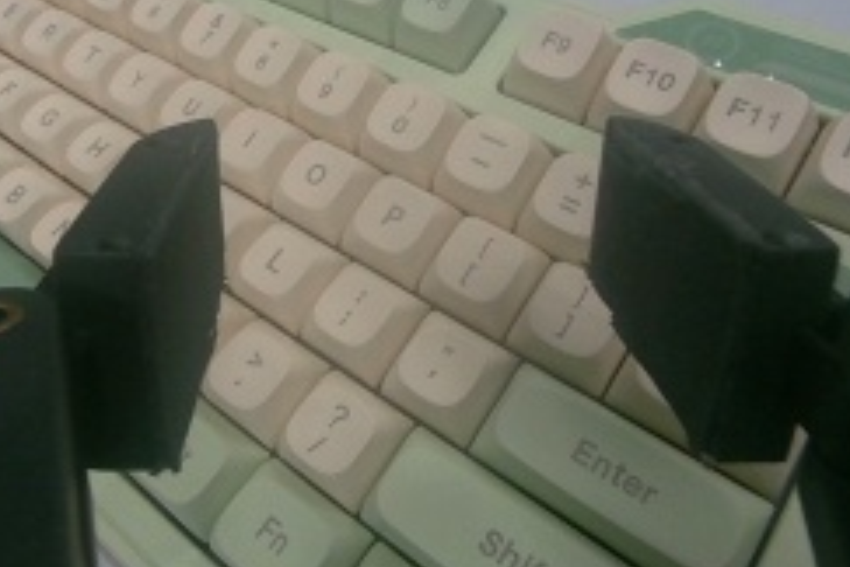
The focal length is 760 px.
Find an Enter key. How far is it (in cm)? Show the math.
Location: (617, 481)
Endpoints: (594, 534), (652, 434)
Apparent size = √((652 − 594)² + (534 − 434)²) = 116 px
Actual size ≈ 1.7 cm
Depth = focal length × actual size ÷ apparent size = 760 × 1.7 ÷ 116 = 11.1 cm
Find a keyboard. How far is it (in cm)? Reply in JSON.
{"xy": [435, 442], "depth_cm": 12.2}
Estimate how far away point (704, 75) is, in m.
0.137
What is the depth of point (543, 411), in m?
0.120
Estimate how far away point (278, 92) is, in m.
0.166
